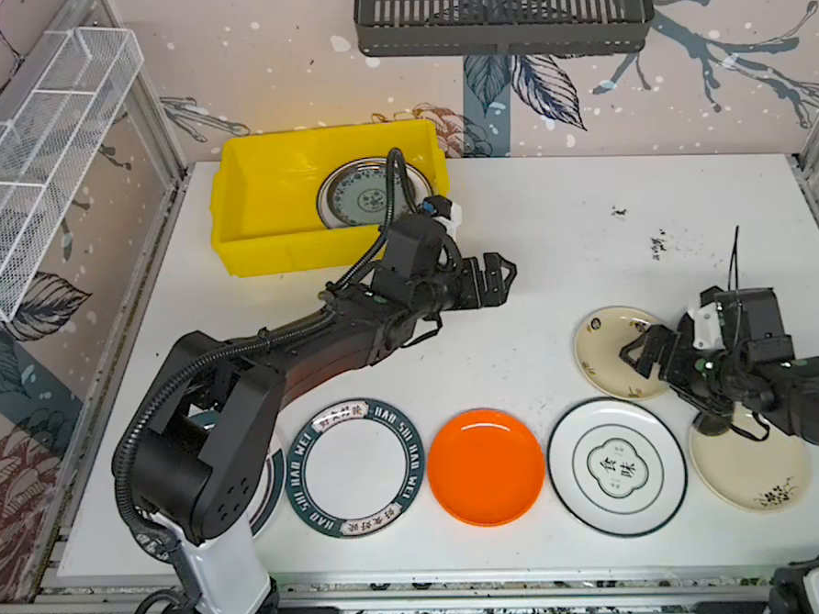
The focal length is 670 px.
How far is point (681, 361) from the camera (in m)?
0.81
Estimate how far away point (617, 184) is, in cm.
121.6
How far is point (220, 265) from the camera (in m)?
1.06
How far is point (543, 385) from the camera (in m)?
0.96
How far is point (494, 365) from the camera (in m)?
0.97
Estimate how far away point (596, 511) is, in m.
0.83
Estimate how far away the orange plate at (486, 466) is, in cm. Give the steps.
Real span ≈ 14.9 cm
Opposite edges: (445, 507), (527, 425)
Span in pixels = √((527 − 445)² + (507 − 425)²) = 116 px
Depth = focal length × real span / span in pixels = 670 × 14.9 / 116 = 86.1 cm
